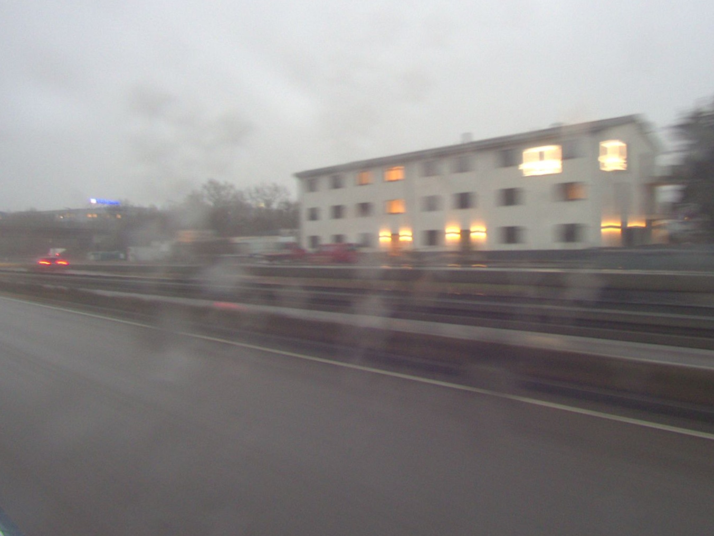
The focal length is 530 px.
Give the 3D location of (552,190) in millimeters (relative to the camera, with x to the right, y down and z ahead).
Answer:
(14233, -5464, 37009)

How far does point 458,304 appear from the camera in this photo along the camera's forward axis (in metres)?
7.01

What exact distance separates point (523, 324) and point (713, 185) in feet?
100

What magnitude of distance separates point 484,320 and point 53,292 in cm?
2094

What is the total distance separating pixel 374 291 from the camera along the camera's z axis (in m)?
8.63

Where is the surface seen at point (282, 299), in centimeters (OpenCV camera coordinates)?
(-135, 56, 982)

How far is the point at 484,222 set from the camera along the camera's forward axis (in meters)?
41.0

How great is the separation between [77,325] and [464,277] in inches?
359

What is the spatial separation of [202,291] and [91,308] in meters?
5.83

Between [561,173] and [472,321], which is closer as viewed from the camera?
[472,321]

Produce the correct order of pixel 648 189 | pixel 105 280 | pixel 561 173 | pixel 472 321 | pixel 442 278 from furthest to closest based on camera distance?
1. pixel 648 189
2. pixel 561 173
3. pixel 105 280
4. pixel 442 278
5. pixel 472 321

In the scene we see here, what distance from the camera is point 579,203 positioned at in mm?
35668

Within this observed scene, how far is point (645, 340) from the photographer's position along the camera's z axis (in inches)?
208

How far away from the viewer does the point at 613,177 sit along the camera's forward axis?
118 feet

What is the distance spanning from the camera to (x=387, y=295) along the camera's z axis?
345 inches

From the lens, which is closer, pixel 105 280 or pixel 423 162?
pixel 105 280

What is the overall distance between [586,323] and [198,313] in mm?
9511

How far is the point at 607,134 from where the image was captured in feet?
114

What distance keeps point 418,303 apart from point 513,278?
4.91 ft

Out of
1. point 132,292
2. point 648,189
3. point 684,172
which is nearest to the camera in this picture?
point 132,292

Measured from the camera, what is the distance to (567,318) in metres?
5.97

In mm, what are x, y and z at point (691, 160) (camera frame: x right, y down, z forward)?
(20132, -6238, 29833)

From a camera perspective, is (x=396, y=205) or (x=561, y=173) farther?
(x=396, y=205)
